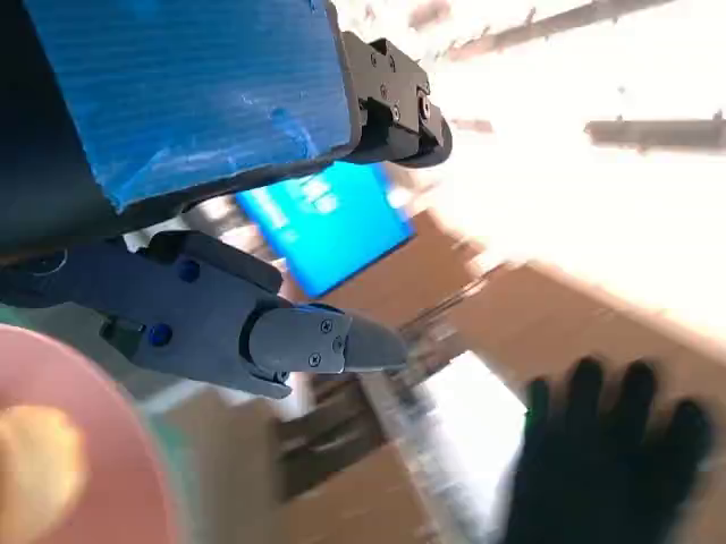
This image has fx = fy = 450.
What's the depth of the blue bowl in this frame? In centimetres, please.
I can't see the blue bowl here.

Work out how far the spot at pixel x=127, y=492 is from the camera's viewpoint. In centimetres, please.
32.1 centimetres.

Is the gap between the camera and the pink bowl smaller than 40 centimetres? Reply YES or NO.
YES.

